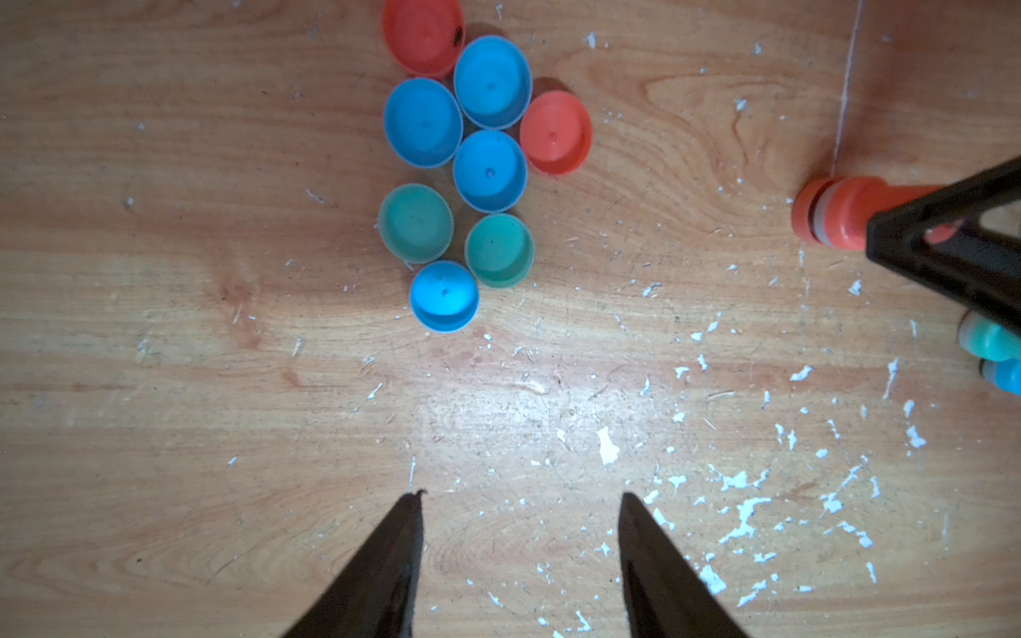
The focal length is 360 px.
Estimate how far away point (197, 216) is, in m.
0.128
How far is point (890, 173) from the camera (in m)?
0.156
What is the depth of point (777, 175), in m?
0.150
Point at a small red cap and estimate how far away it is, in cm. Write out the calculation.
Location: (558, 123)
Opposite edges: (520, 133), (592, 133)
Apparent span = 592 − 520 = 72 px
True span ≈ 2.7 cm
Depth = focal length × true span ÷ apparent span = 360 × 2.7 ÷ 72 = 13.5 cm
